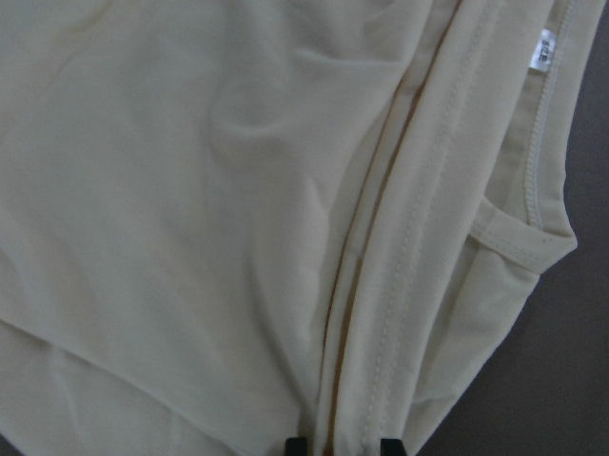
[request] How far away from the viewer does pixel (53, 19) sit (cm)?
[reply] 18.0cm
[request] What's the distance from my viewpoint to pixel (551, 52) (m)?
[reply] 0.194m
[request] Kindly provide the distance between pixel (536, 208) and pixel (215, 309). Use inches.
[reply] 5.4in
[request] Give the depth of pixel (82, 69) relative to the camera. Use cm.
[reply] 17.8cm
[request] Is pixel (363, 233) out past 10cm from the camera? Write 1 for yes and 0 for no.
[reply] 1
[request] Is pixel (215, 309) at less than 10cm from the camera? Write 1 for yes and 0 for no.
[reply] 0
